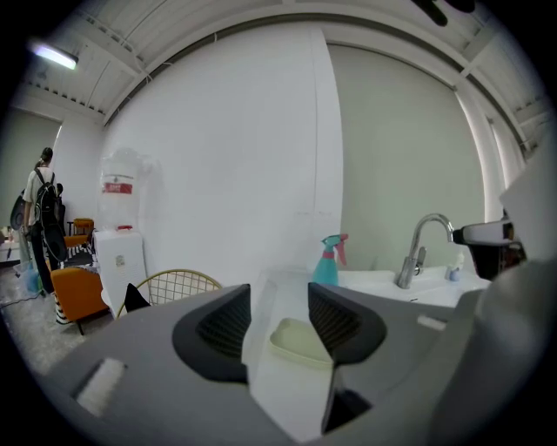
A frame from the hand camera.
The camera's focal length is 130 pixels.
**Estimate how far the spot at (268, 161) lies from the spot at (282, 125) in the physical scene.**
165 mm.

**Of the two, the spot at (304, 293) and the spot at (268, 161), which is closest to the camera?**
The spot at (304, 293).

**what is distance of the spot at (381, 231) to the camera**
532 mm.

**Tell me the distance between the camera and the spot at (244, 142).**
470 mm.

